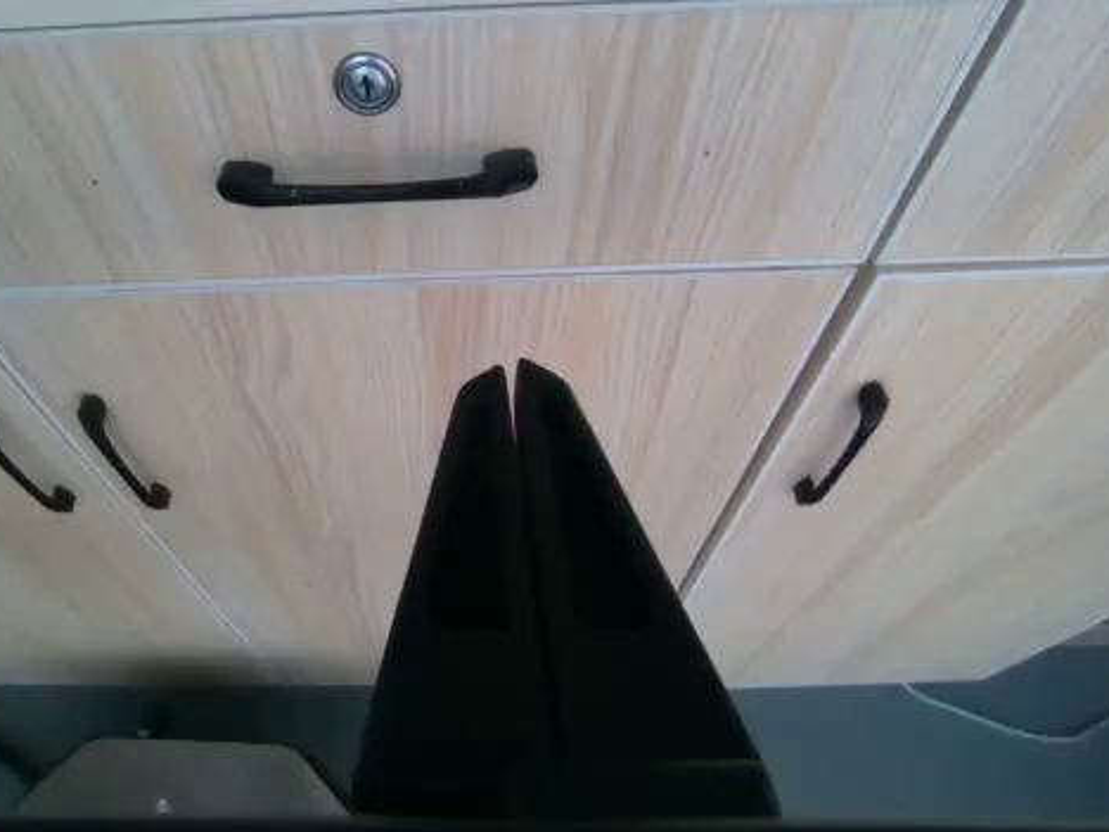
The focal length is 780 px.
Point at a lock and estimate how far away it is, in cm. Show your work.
Pixel: (370, 81)
Opposite edges: (332, 84), (399, 84)
Span in the image = 399 − 332 = 67 px
True span ≈ 2.5 cm
Distance = focal length × true span / span in the image = 780 × 2.5 / 67 = 29.1 cm
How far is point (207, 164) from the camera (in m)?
0.322
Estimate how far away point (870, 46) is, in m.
0.297
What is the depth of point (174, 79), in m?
0.288
